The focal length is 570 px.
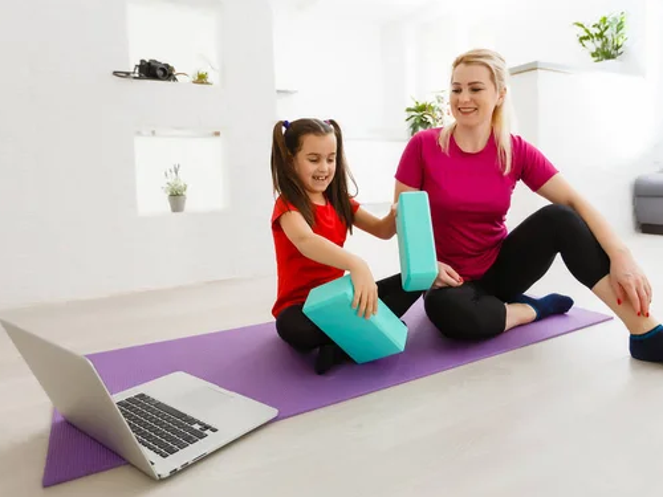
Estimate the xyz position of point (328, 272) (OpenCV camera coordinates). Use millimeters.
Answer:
(-9, 68, 1615)

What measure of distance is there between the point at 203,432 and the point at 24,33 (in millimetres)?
2032

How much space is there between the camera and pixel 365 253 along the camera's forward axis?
3.66 meters

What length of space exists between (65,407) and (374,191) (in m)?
5.64

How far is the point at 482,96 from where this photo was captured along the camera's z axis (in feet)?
5.18

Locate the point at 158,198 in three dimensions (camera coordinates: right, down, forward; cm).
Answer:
(-101, -30, 335)

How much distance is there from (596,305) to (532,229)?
0.64 m

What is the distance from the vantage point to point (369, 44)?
742 cm

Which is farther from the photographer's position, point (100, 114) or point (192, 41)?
point (192, 41)

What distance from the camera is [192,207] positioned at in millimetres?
3114

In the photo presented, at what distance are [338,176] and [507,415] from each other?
2.58 ft

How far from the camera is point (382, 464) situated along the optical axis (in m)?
1.00

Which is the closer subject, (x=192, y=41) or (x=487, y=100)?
(x=487, y=100)

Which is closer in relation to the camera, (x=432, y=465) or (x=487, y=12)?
(x=432, y=465)

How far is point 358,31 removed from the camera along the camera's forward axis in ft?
24.0

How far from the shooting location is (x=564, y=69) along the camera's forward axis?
351 centimetres

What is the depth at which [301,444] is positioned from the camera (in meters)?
1.09

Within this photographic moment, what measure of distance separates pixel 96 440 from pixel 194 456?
249mm

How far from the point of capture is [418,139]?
1732 millimetres

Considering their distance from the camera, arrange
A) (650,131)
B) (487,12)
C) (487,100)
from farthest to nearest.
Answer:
(487,12), (650,131), (487,100)

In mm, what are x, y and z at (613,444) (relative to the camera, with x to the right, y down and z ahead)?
(512, 356, 1014)

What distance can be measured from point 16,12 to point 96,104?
447mm

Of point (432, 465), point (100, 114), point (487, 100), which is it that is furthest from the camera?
point (100, 114)
